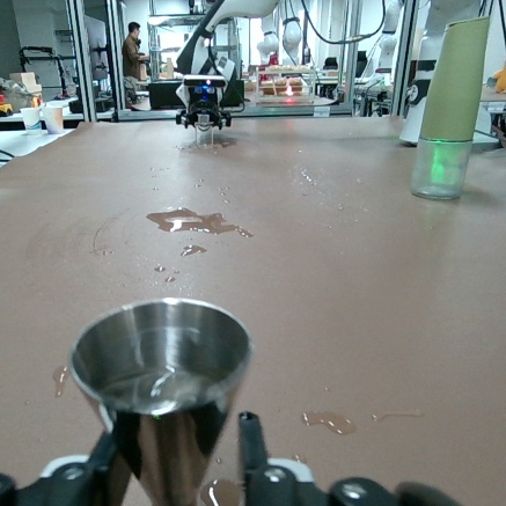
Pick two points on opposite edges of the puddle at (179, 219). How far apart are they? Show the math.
True span ≈ 11.9 cm
Edge pixels: (147, 218), (232, 223)
Span in the image = √((232 - 147)² + (223 - 218)²) = 85 px
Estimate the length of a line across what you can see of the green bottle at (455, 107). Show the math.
True span ≈ 6.8 cm
Edge pixels: (426, 102), (477, 111)
Span in the image = √((477 - 426)² + (111 - 102)²) = 52 px
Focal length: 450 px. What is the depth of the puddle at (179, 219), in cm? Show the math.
Distance = focal length × true span / span in the image = 450 × 11.9 / 85 = 63.0 cm
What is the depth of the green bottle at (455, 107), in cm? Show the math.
Distance = focal length × true span / span in the image = 450 × 6.8 / 52 = 58.8 cm
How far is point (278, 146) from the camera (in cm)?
113.5
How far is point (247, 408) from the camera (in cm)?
26.8
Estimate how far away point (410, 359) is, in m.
0.31
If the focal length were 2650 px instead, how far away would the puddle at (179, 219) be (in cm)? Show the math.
Distance = focal length × true span / span in the image = 2650 × 11.9 / 85 = 371.0 cm
